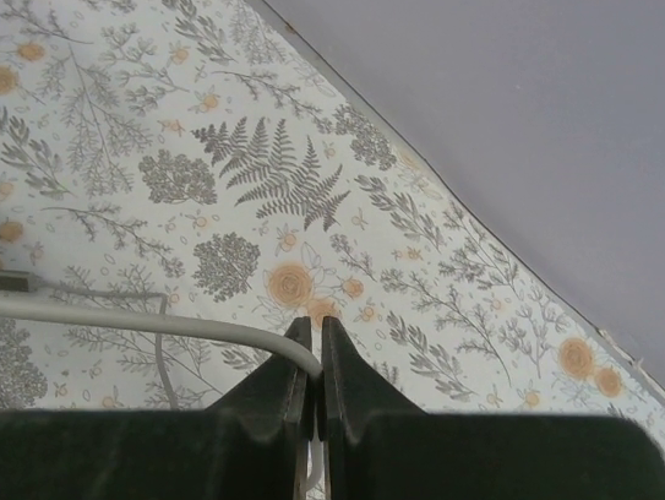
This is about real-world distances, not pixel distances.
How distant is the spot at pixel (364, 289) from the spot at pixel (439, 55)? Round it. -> 21 cm
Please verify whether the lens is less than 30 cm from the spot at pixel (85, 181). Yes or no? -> No
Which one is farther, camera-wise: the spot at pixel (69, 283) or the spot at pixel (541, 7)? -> The spot at pixel (69, 283)
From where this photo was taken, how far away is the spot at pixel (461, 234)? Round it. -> 48 cm
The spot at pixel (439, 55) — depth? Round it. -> 42 cm
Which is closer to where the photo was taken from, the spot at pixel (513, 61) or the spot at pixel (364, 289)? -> The spot at pixel (513, 61)
